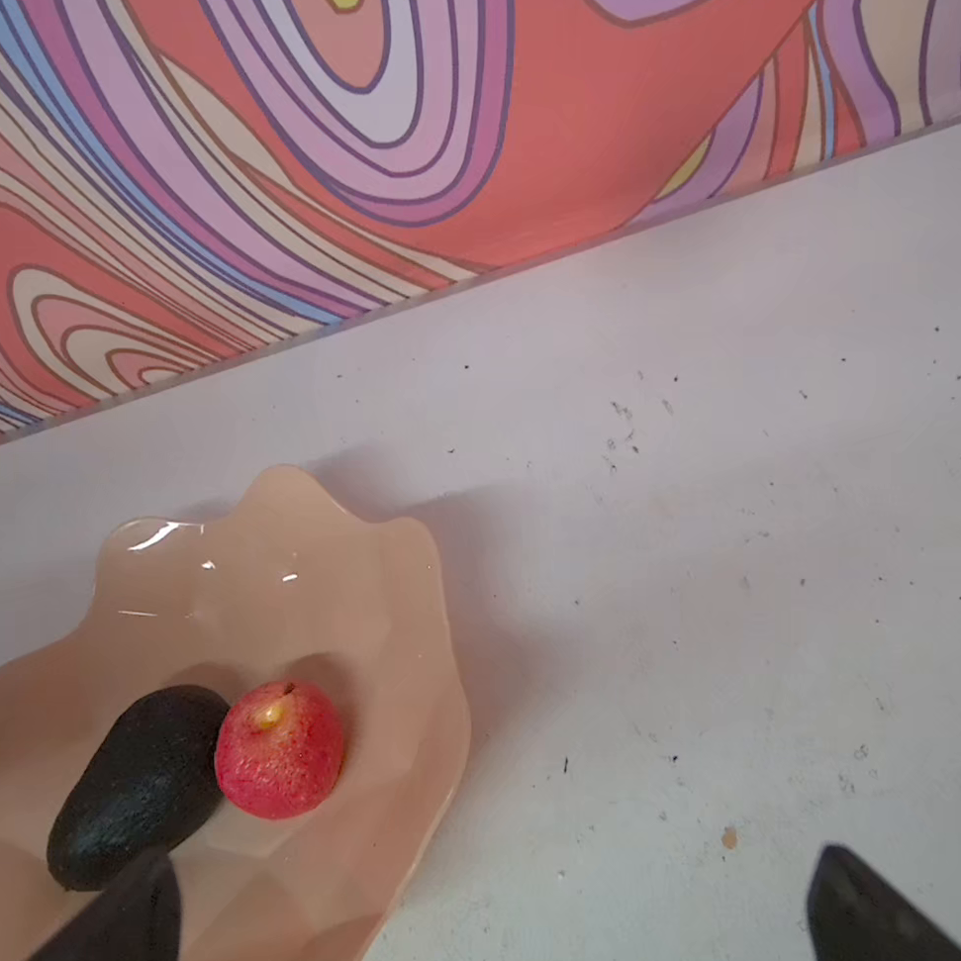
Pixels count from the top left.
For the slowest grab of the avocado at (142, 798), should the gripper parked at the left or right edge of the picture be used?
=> right
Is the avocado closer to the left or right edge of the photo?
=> left
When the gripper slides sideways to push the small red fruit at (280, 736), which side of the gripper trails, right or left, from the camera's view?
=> right
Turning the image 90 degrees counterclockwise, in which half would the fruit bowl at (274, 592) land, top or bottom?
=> bottom
